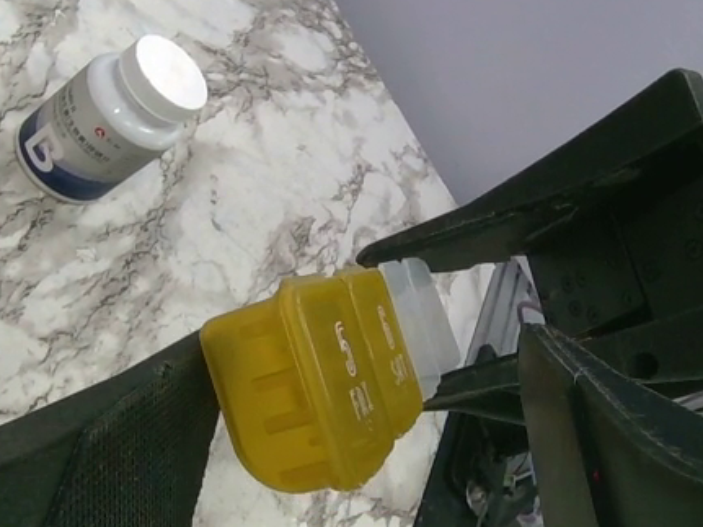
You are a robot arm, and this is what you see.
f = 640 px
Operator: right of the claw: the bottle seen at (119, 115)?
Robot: No
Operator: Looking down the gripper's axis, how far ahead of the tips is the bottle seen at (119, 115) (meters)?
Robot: The bottle seen at (119, 115) is 0.146 m ahead.
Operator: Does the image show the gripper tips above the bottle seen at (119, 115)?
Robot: No.
